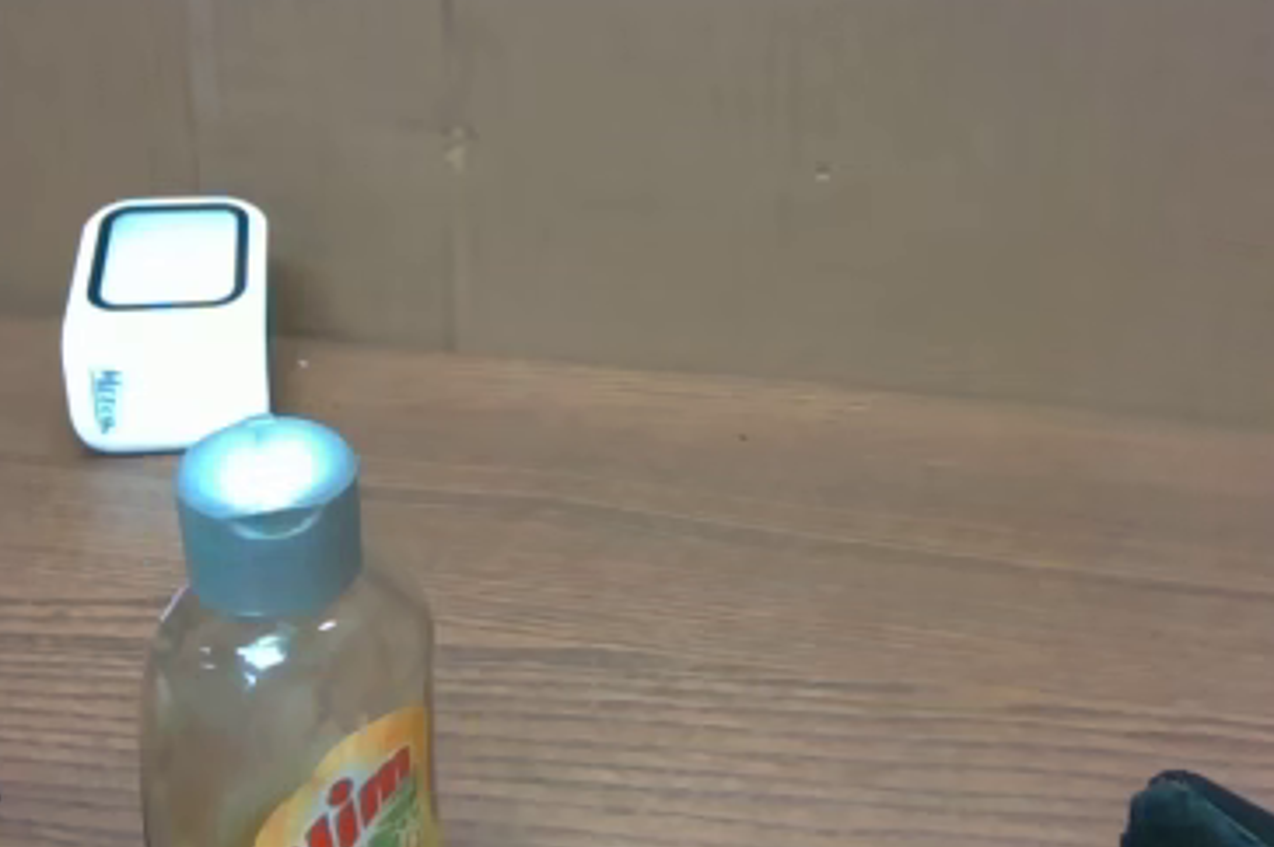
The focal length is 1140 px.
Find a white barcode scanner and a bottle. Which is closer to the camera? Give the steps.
White barcode scanner: pixel (166, 379), depth: about 51.4 cm
Bottle: pixel (285, 694), depth: about 19.7 cm
Comparison: 19.7 < 51.4
Answer: bottle
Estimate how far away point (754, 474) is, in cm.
53.0
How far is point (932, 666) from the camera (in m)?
0.41
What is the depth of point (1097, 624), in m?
0.43
